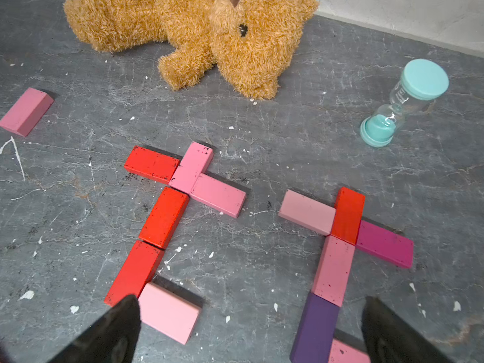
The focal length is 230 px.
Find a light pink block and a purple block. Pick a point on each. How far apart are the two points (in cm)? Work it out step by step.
Light pink block: pixel (169, 313), depth ≈ 21.7 cm
Purple block: pixel (314, 338), depth ≈ 21.3 cm
Offset across the image ≈ 14.0 cm
Depth offset = 21.7 − 21.3 = 0.4 cm
Straight-line distance = √(offset across the image² + depth offset²) = √(14.0² + 0.4²) = 14.0 cm
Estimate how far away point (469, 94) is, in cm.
34.5
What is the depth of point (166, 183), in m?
0.268
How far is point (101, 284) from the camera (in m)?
0.237
